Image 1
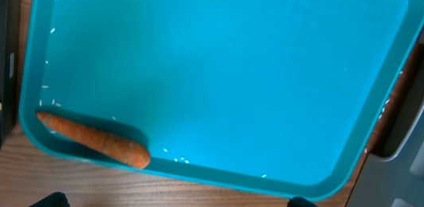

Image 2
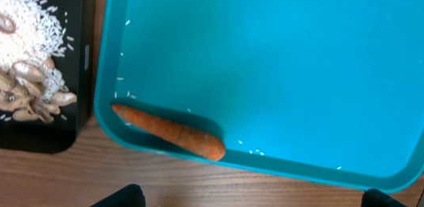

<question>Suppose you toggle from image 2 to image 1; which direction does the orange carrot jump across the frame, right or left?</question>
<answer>Left</answer>
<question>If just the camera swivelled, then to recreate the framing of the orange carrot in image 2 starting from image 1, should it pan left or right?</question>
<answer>Left</answer>
